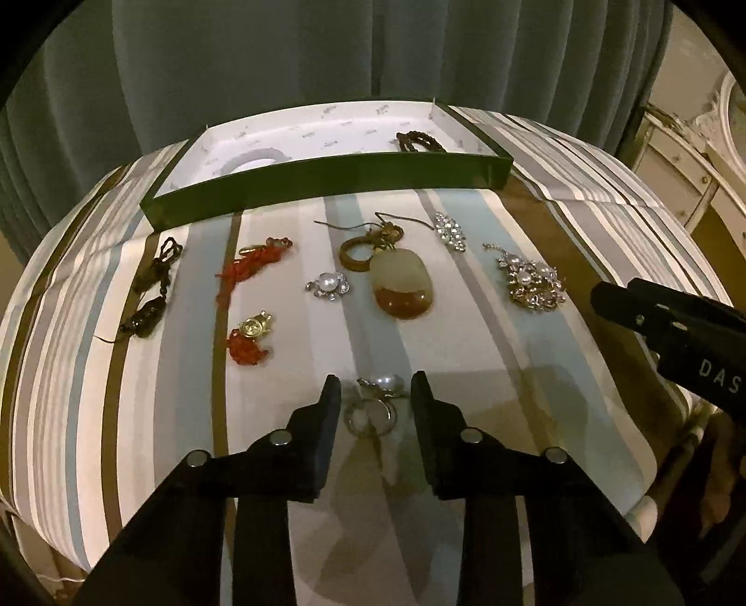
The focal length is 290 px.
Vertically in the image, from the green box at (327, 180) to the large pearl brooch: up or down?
down
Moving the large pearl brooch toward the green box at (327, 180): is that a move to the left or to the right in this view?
left
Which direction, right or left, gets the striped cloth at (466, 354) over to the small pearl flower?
left
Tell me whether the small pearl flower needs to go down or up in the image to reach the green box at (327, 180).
up
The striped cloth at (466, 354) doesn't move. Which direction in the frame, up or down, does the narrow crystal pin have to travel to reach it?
down
